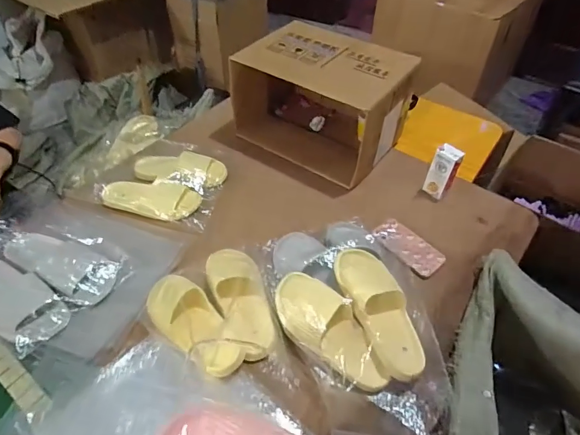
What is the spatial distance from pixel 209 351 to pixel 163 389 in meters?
0.10

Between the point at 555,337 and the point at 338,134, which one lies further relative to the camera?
the point at 338,134

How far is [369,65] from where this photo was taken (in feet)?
2.98

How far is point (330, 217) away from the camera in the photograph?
3.839 feet

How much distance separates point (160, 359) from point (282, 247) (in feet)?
1.03

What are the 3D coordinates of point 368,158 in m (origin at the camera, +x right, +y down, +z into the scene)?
(0.184, -0.138, 0.930)

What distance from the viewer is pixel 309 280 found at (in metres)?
0.72

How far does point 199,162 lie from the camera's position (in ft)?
3.28

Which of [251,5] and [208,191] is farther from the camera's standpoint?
[251,5]

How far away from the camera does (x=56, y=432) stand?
24.39 inches

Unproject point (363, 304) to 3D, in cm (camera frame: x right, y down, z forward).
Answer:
(12.6, 15.0, 68.0)

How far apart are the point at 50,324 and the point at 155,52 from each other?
179.7 cm

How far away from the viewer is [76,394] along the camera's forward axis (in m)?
0.66

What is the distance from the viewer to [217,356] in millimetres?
678

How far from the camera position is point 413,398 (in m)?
0.67

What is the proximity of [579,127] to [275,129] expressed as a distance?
5.134 feet

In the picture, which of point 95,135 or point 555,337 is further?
point 95,135

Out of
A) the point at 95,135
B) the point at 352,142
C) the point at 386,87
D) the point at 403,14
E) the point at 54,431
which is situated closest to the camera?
the point at 54,431

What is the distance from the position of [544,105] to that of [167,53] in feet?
6.50

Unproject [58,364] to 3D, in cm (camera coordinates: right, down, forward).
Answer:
(-40.0, 25.5, 68.5)

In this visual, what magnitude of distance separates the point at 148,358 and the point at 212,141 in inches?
24.57

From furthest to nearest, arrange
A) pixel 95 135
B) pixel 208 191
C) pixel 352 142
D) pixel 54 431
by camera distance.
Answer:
pixel 95 135
pixel 352 142
pixel 208 191
pixel 54 431

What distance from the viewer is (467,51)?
5.807 feet
